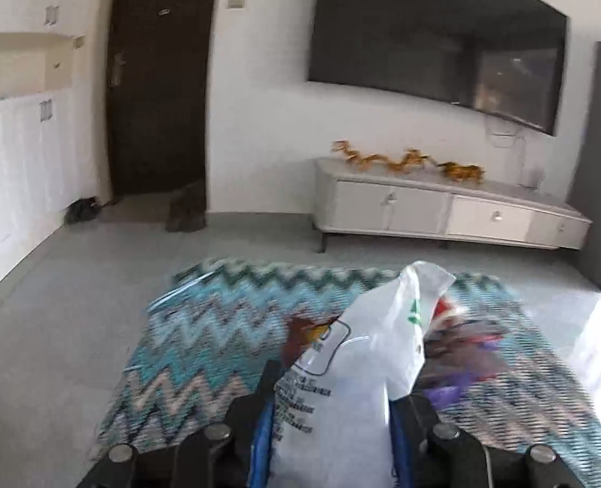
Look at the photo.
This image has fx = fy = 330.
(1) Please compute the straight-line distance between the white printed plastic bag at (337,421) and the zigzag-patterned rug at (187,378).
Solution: 29.5 cm
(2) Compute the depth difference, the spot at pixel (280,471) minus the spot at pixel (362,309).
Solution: -3.2 cm
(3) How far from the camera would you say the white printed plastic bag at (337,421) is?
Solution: 8.7 cm
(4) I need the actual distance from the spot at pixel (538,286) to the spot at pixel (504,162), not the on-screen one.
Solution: 78.4 cm
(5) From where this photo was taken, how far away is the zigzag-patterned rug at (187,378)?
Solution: 32.9 cm
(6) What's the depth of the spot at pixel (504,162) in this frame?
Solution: 170.8 cm
